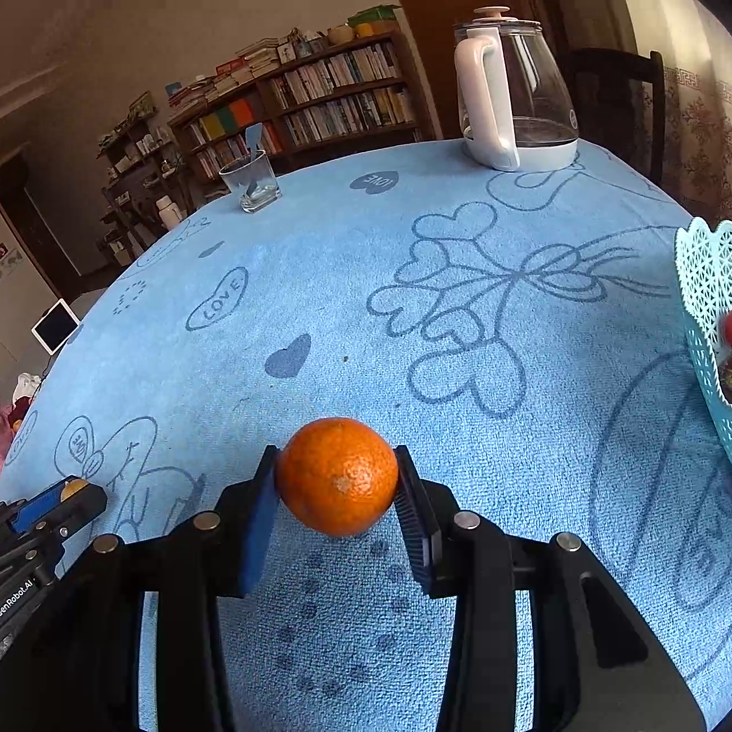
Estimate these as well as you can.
### Which way, right or left, should the view swing so the shot moves off the orange near (335,471) and onto the white tablet?
(A) left (B) right
A

### If the white tablet is tapped gently on its right side as the camera sees it, so it shifts a bit, are the orange near (335,471) and the white tablet closer together or further apart afterwards?
(A) closer together (B) further apart
B

### If the white tablet is ranked as more distant from the camera than the orange near (335,471), is that ranking correct or wrong?
(A) wrong (B) correct
B

### If this image were a map with north pointing down, which of the white tablet or the orange near (335,471) would lie further north?
(A) the orange (B) the white tablet
A

